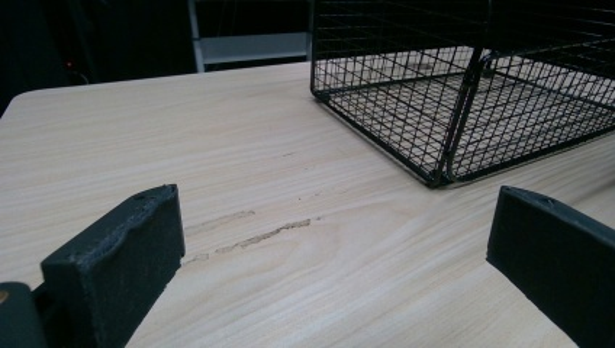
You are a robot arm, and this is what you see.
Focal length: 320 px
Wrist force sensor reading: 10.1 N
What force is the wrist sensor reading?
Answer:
10.1 N
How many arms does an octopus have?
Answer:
Eight arms
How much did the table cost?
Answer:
The photo can't show what the table cost, so I can't tell.
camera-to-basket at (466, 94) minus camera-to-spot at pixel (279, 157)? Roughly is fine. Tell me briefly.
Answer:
About -7 cm.
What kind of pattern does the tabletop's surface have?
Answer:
Light wood grain
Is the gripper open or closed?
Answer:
The gripper is open, with its two fingers wide apart.
